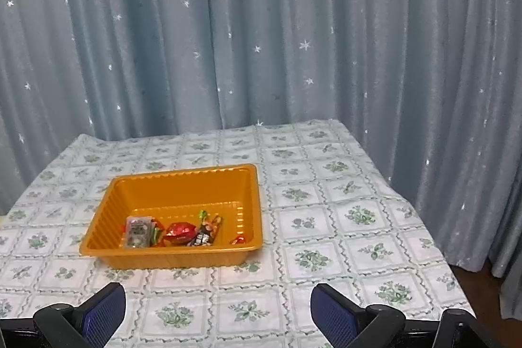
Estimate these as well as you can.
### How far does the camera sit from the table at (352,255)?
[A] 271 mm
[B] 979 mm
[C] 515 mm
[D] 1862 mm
C

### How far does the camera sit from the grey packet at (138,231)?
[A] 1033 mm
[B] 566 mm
B

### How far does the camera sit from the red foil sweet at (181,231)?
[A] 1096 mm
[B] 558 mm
B

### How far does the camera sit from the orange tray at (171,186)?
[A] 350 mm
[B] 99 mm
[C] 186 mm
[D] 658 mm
D

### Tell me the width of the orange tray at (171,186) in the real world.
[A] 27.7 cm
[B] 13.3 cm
A

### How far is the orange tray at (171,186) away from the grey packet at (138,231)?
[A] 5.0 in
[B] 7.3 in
A

